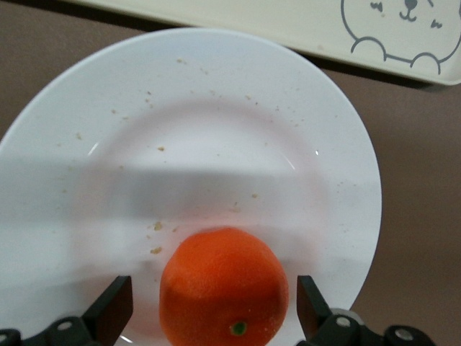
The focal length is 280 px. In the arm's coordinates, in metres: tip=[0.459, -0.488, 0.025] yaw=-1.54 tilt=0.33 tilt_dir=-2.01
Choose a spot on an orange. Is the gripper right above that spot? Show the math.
Orange: at (225, 285)
Going straight down, the gripper lands at: (215, 281)
Error right in the picture ≈ -0.001 m
Error up in the picture ≈ 0.014 m
Picture right, in the arm's axes = (cos(yaw), sin(yaw)) = (cos(-1.54), sin(-1.54)) = (0.031, -1.000)
Picture up, in the arm's axes = (-sin(yaw), cos(yaw)) = (1.000, 0.031)
Move = error right × picture right + error up × picture up = -0.001 × (0.031, -1.000) + 0.014 × (1.000, 0.031) = (0.014, 0.001) m
Goal = tip + move = (0.459, -0.488) + (0.014, 0.001) = (0.473, -0.487) m
Length of the move = √(0.014² + 0.001²) = 0.014 m
Lined up (within 0.02 m)? 0.014 < 0.02, so yes
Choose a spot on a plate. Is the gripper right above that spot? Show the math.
Plate: at (180, 132)
Going straight down, the gripper lands at: (215, 281)
Error right in the picture ≈ -0.011 m
Error up in the picture ≈ 0.085 m
Picture right, in the arm's axes = (cos(yaw), sin(yaw)) = (cos(-1.54), sin(-1.54)) = (0.031, -1.000)
Picture up, in the arm's axes = (-sin(yaw), cos(yaw)) = (1.000, 0.031)
Move = error right × picture right + error up × picture up = -0.011 × (0.031, -1.000) + 0.085 × (1.000, 0.031) = (0.085, 0.014) m
Goal = tip + move = (0.459, -0.488) + (0.085, 0.014) = (0.544, -0.474) m
Length of the move = √(0.085² + 0.014²) = 0.086 m
Lined up (within 0.02 m)? 0.086 ≥ 0.02, so no
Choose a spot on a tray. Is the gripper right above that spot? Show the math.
Tray: at (408, 39)
Going straight down, the gripper lands at: (215, 281)
Error right in the picture ≈ 0.161 m
Error up in the picture ≈ 0.146 m
Picture right, in the arm's axes = (cos(yaw), sin(yaw)) = (cos(-1.54), sin(-1.54)) = (0.031, -1.000)
Picture up, in the arm's axes = (-sin(yaw), cos(yaw)) = (1.000, 0.031)
Move = error right × picture right + error up × picture up = 0.161 × (0.031, -1.000) + 0.146 × (1.000, 0.031) = (0.151, -0.156) m
Goal = tip + move = (0.459, -0.488) + (0.151, -0.156) = (0.610, -0.644) m
Length of the move = √(0.151² + (-0.156)²) = 0.217 m
Lined up (within 0.02 m)? 0.217 ≥ 0.02, so no
